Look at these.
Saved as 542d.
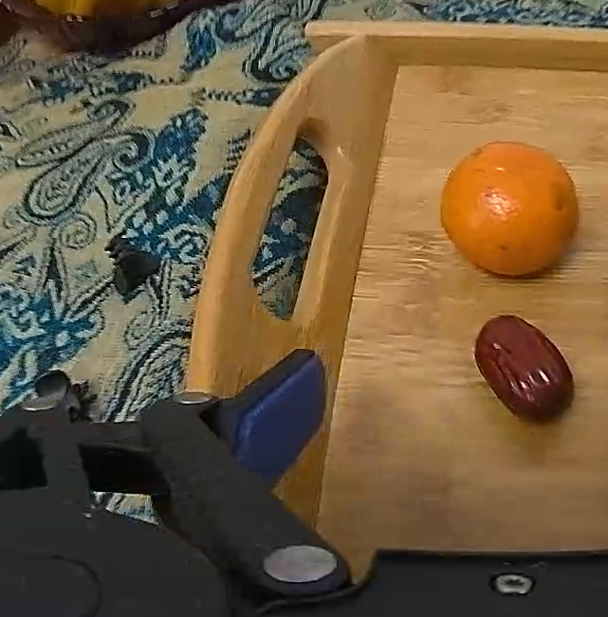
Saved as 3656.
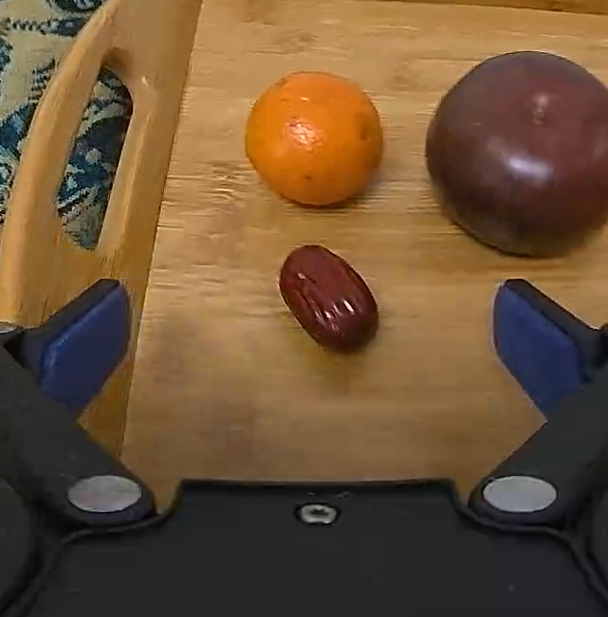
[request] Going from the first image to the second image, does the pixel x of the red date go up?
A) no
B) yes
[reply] A) no
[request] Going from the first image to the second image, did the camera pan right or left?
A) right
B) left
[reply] A) right
